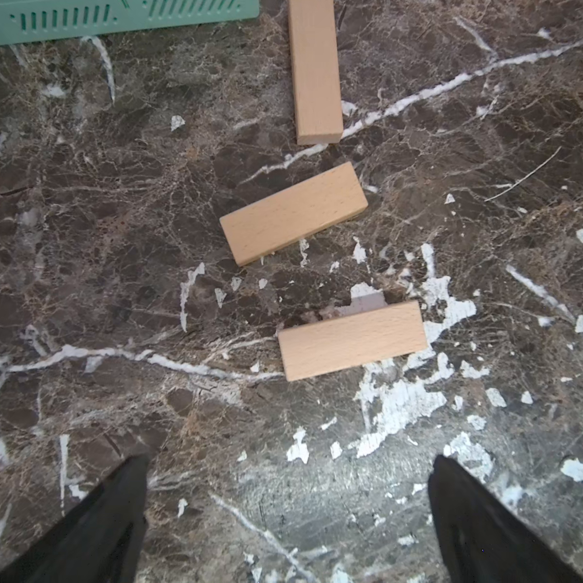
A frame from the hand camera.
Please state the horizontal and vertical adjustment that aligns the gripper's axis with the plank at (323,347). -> right by 2 centimetres, then down by 3 centimetres
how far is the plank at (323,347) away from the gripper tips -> 11 centimetres
